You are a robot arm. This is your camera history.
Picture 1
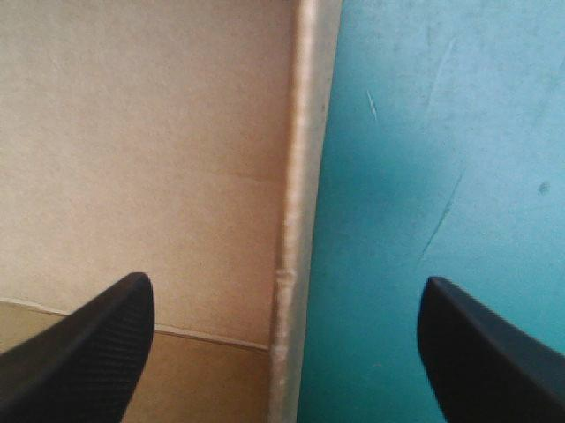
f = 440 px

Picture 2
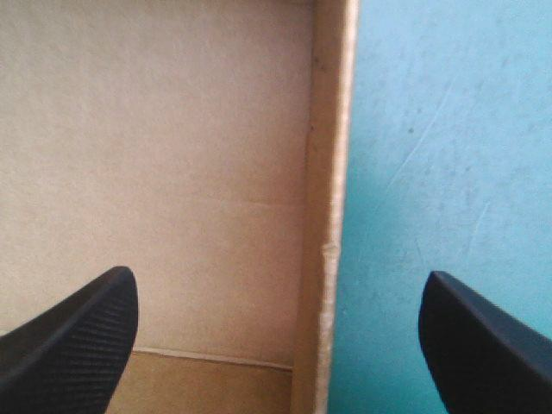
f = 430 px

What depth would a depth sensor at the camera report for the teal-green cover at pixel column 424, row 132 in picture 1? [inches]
6.9
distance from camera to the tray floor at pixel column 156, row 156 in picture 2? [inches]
8.1
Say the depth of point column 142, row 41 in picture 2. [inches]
7.7
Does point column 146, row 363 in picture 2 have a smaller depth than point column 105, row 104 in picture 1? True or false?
False.
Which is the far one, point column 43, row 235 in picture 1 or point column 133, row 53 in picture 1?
point column 43, row 235 in picture 1
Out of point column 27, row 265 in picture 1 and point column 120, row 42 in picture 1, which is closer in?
point column 120, row 42 in picture 1
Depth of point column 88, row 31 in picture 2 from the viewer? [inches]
7.8
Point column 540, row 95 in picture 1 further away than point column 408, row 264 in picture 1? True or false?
False.
